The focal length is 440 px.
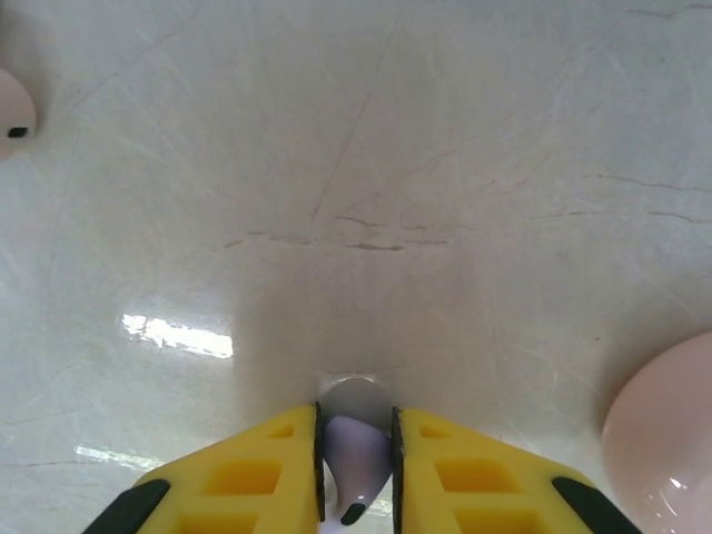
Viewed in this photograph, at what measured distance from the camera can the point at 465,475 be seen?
0.227 ft

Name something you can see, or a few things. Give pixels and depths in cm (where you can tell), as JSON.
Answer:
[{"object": "pink earbud", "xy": [12, 112]}, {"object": "table", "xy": [356, 167], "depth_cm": 7.5}]

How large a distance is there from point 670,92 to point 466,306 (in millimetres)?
49

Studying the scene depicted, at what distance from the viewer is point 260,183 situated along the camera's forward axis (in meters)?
0.075

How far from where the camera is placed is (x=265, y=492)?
0.070 m

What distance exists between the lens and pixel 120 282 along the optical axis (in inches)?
3.20

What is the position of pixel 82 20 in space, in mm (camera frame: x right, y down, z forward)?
(-41, -38, 66)

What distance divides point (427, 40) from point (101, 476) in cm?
11.1

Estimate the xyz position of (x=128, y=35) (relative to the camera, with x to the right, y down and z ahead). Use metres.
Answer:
(-0.034, -0.036, 0.067)

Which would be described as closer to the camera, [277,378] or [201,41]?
[201,41]

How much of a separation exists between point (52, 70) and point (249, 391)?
0.217ft

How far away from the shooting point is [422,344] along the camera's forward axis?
8.7 cm

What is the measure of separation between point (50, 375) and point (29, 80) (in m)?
0.056

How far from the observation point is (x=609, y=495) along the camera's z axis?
102 millimetres

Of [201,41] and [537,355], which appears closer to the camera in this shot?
[201,41]

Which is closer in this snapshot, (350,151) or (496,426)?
(350,151)

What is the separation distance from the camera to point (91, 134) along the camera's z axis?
0.072 metres

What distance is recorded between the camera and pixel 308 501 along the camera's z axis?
6.1 cm
